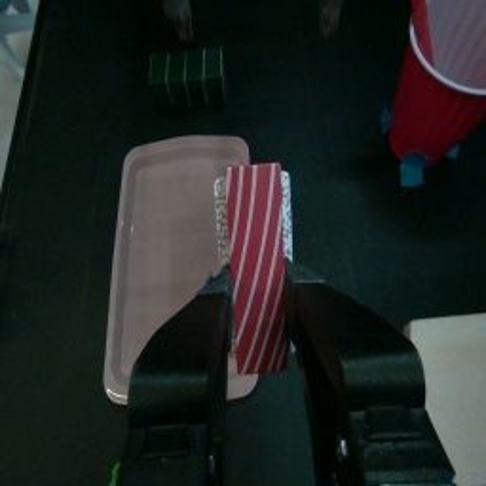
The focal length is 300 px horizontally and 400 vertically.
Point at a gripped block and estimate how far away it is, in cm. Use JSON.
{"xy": [253, 268], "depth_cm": 11.6}
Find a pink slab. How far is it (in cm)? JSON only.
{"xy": [171, 249], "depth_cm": 29.8}
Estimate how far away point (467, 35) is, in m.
0.26
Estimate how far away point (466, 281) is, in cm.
26.6
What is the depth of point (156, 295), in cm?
28.5
